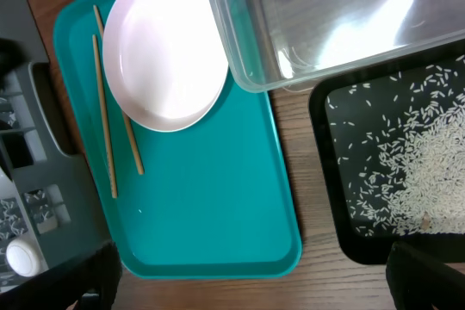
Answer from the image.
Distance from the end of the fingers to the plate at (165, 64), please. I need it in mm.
321

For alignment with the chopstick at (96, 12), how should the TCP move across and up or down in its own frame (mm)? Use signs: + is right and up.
-216, 90

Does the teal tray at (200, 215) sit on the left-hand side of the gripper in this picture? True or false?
True

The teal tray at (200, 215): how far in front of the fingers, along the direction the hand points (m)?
0.242

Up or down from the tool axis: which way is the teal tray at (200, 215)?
down

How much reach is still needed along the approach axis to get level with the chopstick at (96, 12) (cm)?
35.3

